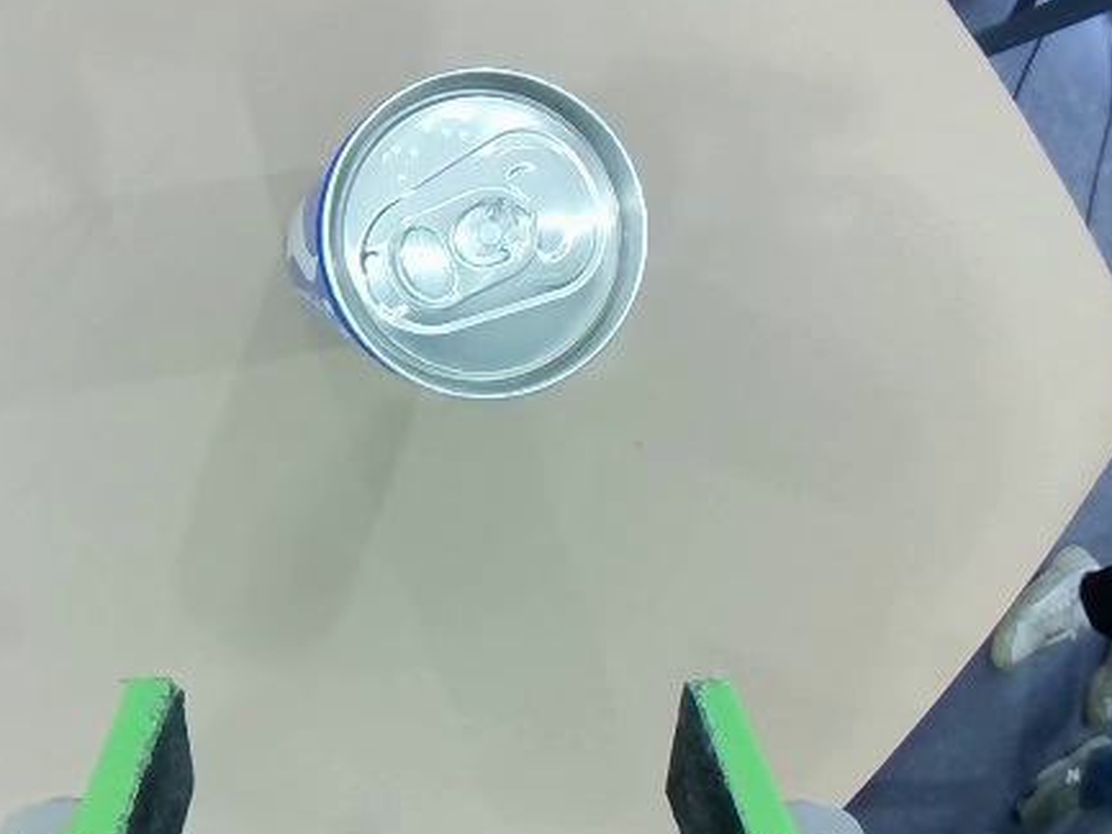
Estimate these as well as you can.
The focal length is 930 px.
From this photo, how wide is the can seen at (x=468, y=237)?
5.3cm
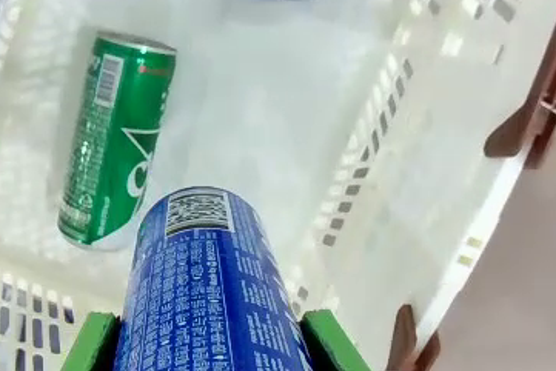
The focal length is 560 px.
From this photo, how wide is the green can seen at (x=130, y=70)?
4.8cm
